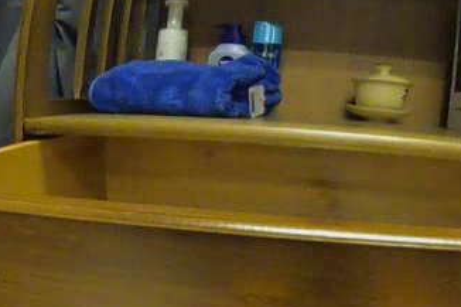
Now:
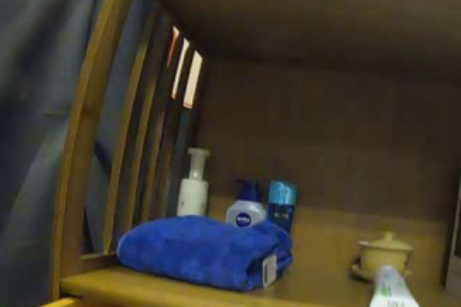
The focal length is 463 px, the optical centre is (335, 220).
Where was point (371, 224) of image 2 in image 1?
[364, 64]
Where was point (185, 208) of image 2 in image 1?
[164, 55]
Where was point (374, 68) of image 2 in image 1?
out of view
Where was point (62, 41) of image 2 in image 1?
out of view
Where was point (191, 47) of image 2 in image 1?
out of view
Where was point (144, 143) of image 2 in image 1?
out of view
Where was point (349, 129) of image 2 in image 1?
out of view
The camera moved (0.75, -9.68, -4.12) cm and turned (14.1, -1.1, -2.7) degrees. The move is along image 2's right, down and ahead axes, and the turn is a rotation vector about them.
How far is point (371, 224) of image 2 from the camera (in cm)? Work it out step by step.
In image 1: (364, 64)
Lens distortion: too large to triangulate
Estimated depth ≈ 76.5 cm
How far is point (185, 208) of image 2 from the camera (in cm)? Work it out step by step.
In image 1: (164, 55)
Lens distortion: too large to triangulate
Estimated depth ≈ 69.1 cm
